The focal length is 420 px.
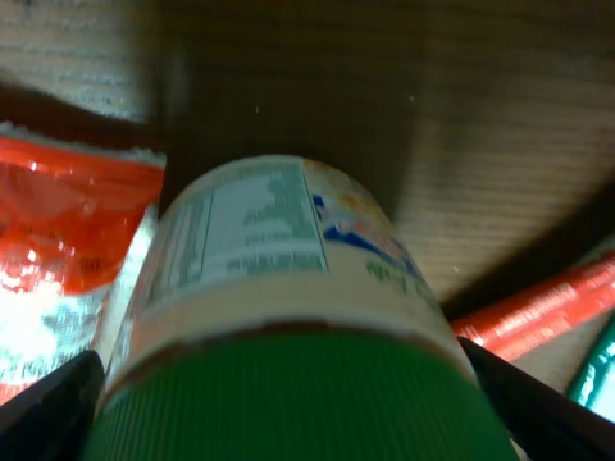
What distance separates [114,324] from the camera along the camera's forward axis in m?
0.127

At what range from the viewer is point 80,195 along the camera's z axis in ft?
0.281

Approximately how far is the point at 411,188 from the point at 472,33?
3.9 centimetres

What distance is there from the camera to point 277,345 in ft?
0.175

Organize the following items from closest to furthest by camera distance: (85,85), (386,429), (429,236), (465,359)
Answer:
(386,429) → (465,359) → (85,85) → (429,236)

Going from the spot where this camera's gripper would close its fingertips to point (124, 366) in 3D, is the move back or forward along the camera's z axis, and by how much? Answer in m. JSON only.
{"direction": "back", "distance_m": 0.034}

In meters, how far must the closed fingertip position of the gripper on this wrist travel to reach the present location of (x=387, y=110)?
0.070

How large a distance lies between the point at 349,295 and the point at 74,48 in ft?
0.260

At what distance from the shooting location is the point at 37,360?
0.097 metres

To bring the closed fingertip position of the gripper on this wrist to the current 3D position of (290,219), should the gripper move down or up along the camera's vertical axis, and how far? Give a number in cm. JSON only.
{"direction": "up", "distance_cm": 3.6}

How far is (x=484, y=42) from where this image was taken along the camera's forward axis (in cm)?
9.8

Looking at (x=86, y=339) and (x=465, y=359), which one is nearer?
(x=465, y=359)

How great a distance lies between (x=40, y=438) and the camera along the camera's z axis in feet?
0.217

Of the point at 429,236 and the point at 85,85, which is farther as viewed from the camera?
the point at 429,236

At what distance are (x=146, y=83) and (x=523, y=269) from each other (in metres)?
0.121

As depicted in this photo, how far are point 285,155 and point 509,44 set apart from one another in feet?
0.186

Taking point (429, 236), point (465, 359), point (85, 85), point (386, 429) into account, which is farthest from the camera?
point (429, 236)

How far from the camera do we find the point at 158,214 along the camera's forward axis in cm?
10.9

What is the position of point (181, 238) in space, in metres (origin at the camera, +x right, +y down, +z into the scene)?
(-0.025, 0.002, 0.079)

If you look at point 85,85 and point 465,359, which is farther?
point 85,85

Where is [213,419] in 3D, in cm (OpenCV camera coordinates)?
(-1.1, 2.2, 4.7)

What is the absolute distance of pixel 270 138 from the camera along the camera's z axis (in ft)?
0.337

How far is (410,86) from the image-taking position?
0.101 meters

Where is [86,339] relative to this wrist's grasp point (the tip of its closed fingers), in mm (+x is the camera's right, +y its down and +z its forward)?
(-49, -5, 11)

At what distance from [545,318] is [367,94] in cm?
8.1

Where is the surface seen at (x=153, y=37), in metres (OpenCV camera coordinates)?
(-0.034, -0.042, 0.087)

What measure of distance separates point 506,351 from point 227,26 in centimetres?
12.2
